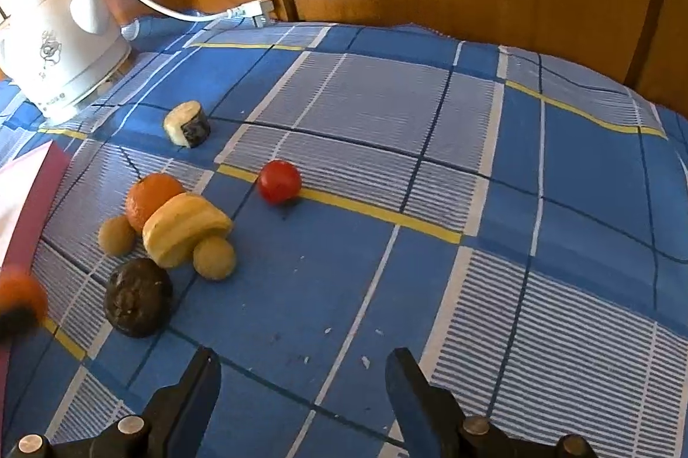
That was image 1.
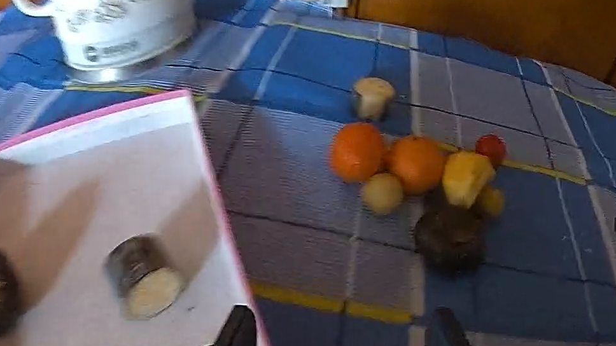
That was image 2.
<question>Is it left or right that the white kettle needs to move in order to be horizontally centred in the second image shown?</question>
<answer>right</answer>
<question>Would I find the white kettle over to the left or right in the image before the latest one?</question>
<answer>left</answer>
